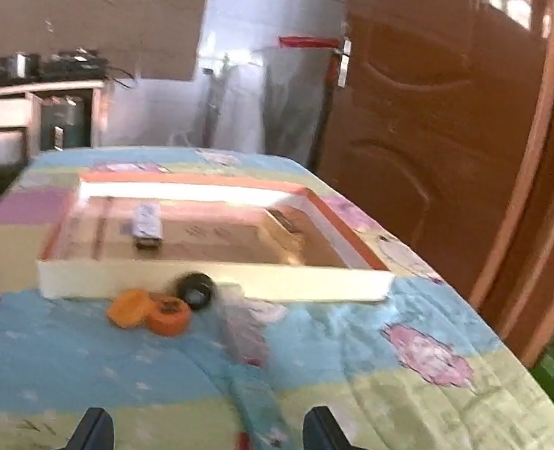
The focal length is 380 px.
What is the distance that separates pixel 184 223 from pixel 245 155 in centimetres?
43.7

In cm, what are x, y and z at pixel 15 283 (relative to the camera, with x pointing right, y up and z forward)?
(-20.9, -3.7, 25.1)

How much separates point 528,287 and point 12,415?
753mm

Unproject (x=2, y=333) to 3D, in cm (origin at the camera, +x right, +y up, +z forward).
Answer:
(-18.3, -6.5, 19.8)

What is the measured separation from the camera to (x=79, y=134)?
1653 mm

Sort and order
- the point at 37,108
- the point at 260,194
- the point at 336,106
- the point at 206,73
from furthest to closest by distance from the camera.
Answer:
the point at 206,73 → the point at 37,108 → the point at 336,106 → the point at 260,194

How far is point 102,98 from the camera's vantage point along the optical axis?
158.7cm

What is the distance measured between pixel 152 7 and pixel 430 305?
2196 millimetres

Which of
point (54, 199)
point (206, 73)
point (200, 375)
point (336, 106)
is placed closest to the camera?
point (200, 375)

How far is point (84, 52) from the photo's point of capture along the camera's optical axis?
4.945 feet

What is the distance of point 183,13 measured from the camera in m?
1.954

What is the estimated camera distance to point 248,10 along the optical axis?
207.9 cm

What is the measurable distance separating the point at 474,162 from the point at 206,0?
1.916 m

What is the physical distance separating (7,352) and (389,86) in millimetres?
1048

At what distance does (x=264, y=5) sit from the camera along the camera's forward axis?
209.8 cm

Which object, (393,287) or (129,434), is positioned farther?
(393,287)

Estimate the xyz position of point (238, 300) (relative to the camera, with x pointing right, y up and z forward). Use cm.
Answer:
(-2.8, -5.5, 27.0)

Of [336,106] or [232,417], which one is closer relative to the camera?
[232,417]

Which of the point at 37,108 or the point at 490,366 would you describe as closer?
the point at 490,366

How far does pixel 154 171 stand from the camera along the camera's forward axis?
58.4 cm

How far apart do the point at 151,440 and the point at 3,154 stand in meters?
1.996

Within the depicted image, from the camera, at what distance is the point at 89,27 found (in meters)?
1.778

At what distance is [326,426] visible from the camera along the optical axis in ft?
0.313
